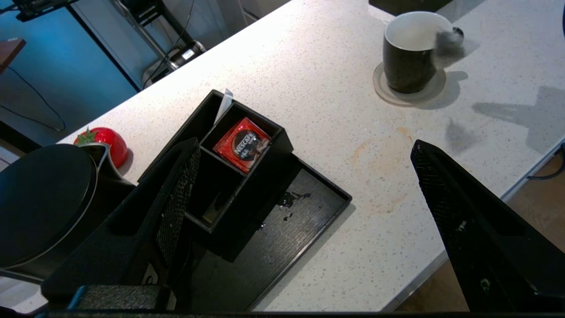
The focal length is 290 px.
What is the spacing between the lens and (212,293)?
36.7 cm

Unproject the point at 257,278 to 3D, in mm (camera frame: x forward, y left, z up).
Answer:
(366, 35, -146)

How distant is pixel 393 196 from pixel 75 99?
172.3 cm

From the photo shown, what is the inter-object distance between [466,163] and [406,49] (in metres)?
0.17

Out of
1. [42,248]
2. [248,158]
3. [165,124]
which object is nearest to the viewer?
[42,248]

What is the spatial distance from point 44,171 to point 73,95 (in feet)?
5.07

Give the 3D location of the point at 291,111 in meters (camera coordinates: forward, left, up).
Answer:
(0.496, -0.011, 0.092)

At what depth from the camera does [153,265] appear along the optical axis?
0.263 ft

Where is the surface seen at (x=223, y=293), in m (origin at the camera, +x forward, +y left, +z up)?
(0.365, 0.078, -0.165)

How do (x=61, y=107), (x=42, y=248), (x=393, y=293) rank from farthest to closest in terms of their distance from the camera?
(x=61, y=107) → (x=393, y=293) → (x=42, y=248)

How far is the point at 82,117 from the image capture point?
1.58m

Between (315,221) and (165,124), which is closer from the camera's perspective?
(315,221)

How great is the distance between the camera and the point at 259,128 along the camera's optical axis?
0.41 metres

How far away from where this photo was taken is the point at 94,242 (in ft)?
0.24

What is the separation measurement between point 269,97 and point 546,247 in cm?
48.1

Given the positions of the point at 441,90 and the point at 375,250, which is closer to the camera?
the point at 375,250

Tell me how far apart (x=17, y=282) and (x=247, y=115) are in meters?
0.42

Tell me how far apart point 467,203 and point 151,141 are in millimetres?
534

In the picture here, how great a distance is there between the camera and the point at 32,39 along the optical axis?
4.082 feet

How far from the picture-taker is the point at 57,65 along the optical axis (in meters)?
1.36

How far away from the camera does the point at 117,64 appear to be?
1526 millimetres

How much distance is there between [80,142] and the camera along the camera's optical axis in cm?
46.8
